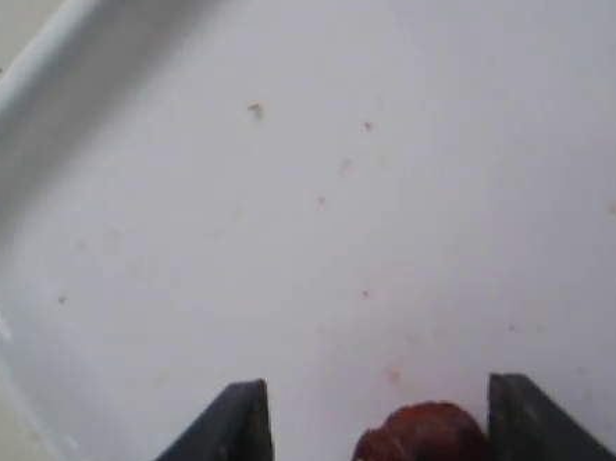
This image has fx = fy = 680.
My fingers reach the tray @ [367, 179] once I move 2 millimeters to the left, 38 millimeters up and 26 millimeters forward.
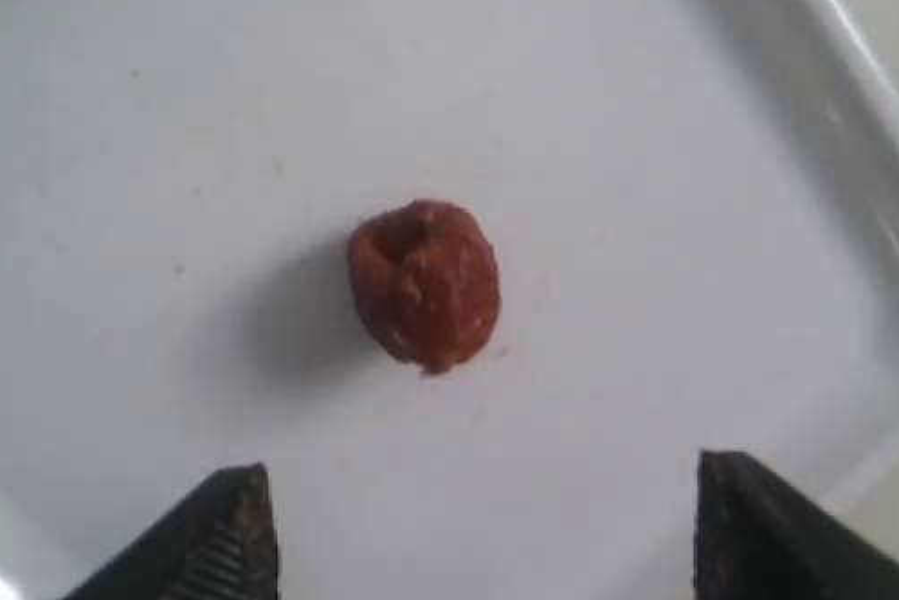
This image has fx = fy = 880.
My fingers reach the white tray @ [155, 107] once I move 55 millimeters to the left, 47 millimeters up and 51 millimeters forward.
